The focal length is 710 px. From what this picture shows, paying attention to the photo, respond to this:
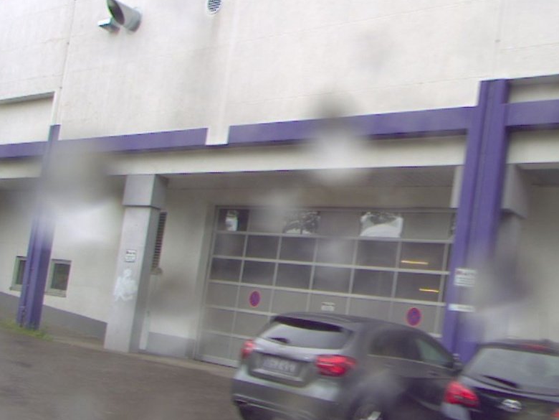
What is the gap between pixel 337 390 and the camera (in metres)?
7.24

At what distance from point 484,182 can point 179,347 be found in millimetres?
10705

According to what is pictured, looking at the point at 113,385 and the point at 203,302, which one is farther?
the point at 203,302

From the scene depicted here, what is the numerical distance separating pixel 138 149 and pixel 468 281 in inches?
398

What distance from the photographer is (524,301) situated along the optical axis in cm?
1317

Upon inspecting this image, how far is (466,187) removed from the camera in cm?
1217

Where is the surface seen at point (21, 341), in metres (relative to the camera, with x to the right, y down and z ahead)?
(-6.06, 3.06, 17.80)

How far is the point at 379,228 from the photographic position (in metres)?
22.7

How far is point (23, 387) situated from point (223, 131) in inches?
338

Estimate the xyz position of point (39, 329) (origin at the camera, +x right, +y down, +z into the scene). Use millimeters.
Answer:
(-6624, 3275, 20919)

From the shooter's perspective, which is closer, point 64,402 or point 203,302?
point 64,402

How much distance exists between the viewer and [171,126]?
18232 mm

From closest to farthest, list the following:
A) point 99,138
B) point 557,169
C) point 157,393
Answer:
point 157,393 → point 557,169 → point 99,138

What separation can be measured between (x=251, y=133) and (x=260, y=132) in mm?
294

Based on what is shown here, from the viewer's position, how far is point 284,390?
298 inches

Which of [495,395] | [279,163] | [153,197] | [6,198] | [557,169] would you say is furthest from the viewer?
[6,198]

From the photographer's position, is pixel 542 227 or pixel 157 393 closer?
pixel 157 393

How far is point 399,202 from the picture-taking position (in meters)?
15.8

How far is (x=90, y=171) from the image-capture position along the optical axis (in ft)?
68.5

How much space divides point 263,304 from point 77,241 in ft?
27.3

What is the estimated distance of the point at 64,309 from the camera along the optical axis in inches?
938

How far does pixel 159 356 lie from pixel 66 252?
265 inches

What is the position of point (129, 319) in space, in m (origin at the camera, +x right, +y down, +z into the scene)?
(-3.75, 2.70, 18.56)
